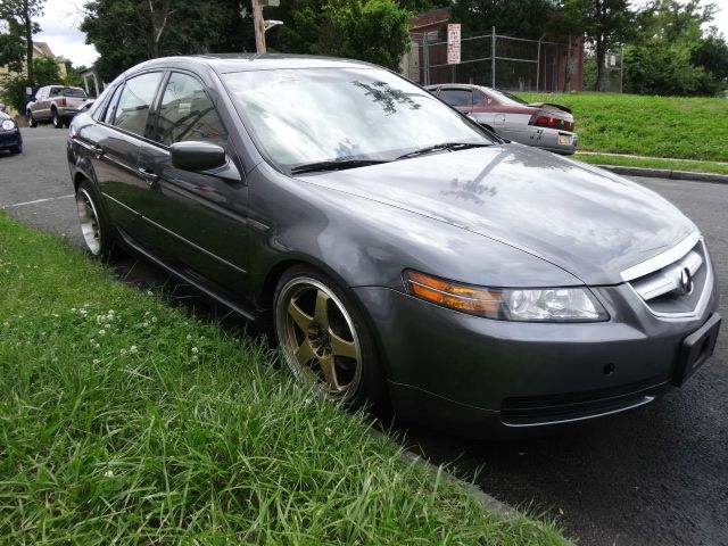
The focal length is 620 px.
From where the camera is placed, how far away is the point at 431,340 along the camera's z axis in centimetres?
214

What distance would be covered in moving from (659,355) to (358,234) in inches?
45.0

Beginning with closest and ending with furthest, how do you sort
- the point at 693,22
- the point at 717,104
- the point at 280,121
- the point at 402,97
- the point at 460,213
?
the point at 460,213 → the point at 280,121 → the point at 402,97 → the point at 717,104 → the point at 693,22

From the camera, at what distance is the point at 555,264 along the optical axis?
2164 mm

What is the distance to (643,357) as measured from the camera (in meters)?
2.10

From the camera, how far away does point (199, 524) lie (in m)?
1.78

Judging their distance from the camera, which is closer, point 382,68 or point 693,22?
point 382,68

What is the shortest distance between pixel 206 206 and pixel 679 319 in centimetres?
219

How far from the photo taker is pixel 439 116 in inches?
146

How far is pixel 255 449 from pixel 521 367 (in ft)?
2.99

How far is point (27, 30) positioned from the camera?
151 ft

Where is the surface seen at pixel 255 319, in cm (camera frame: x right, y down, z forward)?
(-52, 22, 299)

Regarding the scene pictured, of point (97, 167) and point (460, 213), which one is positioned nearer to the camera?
point (460, 213)

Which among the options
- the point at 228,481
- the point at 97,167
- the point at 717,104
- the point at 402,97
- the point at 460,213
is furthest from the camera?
the point at 717,104

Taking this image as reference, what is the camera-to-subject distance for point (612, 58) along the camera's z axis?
1344 inches

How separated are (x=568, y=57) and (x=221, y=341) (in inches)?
1103

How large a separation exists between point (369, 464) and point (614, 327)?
0.93 metres

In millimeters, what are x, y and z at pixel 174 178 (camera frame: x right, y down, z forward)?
(-1041, -522, 3432)

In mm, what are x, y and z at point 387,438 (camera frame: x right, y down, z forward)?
(85, 607, 2289)

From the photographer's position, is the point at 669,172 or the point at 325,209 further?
the point at 669,172

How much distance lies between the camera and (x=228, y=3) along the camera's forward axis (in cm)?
3741

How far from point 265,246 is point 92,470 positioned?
1.17 metres

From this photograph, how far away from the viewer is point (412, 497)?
1.93 m
